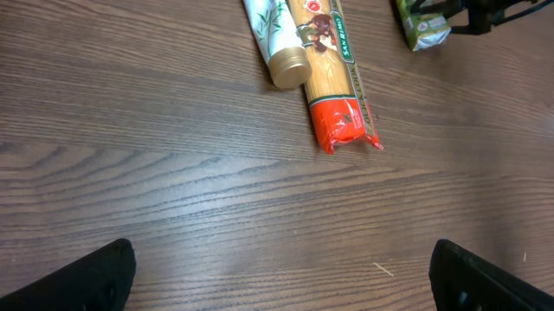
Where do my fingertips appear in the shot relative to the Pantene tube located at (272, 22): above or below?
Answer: Below
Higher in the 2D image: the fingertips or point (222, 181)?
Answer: Point (222, 181)
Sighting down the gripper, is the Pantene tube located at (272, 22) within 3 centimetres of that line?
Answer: No
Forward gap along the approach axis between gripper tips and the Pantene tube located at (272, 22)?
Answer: Approximately 29.8 centimetres
